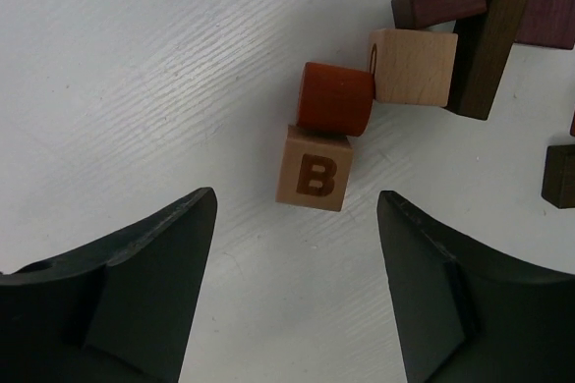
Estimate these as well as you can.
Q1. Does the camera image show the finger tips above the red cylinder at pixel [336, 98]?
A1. No.

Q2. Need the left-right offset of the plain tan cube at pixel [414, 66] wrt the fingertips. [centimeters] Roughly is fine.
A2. Right: 5cm.

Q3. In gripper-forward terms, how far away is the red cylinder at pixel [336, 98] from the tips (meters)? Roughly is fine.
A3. 0.04m.

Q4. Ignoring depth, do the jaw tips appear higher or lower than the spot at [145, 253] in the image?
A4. Higher.

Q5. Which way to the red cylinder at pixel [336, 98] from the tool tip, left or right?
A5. Right.

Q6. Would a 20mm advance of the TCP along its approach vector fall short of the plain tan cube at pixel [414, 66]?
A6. Yes.

